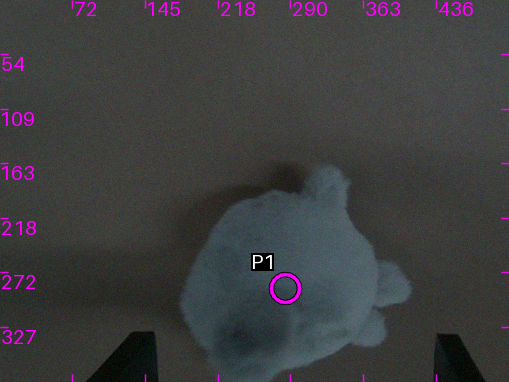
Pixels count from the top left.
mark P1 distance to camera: 7.6in.
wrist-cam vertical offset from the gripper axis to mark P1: Up 0.6in.
